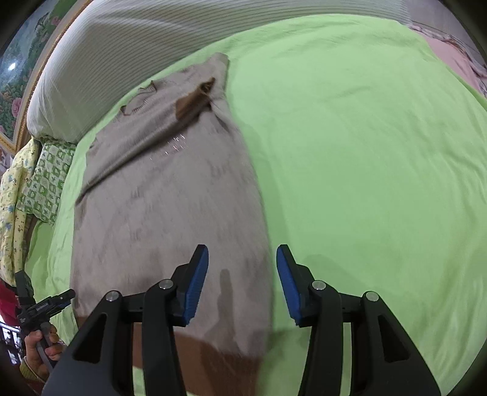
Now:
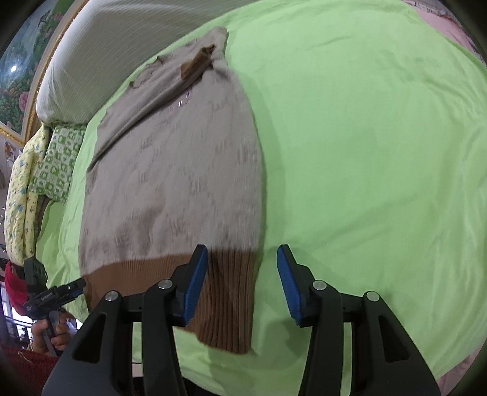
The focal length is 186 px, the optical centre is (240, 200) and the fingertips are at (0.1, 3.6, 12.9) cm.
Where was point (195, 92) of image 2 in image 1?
[191, 137]
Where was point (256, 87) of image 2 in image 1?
[263, 151]
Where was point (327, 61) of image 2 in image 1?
[345, 121]
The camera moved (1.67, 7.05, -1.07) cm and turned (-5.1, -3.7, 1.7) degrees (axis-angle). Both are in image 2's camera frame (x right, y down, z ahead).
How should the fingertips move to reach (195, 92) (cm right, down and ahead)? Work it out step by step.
Same point in image 1: (191, 137)
Lens distortion: too large to triangulate
Estimated depth ≈ 26.3 cm
Right of the camera ≈ -7.5 cm
Down from the camera ≈ -17.9 cm
Offset = (right, down, depth) - fingertips = (-7.5, -17.9, 26.3) - (0.1, 3.6, 12.9) = (-7.6, -21.5, 13.4) cm
Between the fingers? no
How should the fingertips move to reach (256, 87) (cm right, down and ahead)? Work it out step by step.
Same point in image 1: (263, 151)
Lens distortion: too large to triangulate
Estimated depth ≈ 20.1 cm
Right of the camera ≈ 1.9 cm
Down from the camera ≈ -14.2 cm
Offset = (right, down, depth) - fingertips = (1.9, -14.2, 20.1) - (0.1, 3.6, 12.9) = (1.8, -17.8, 7.2) cm
Between the fingers? no
